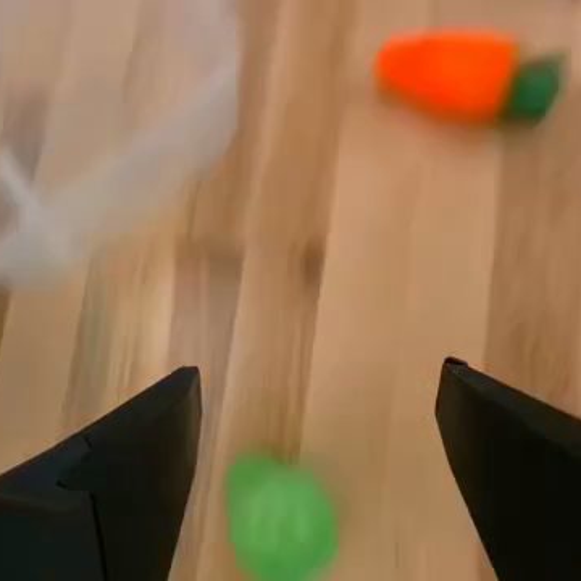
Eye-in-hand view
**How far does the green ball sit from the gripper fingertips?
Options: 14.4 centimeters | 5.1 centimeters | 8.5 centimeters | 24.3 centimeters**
14.4 centimeters

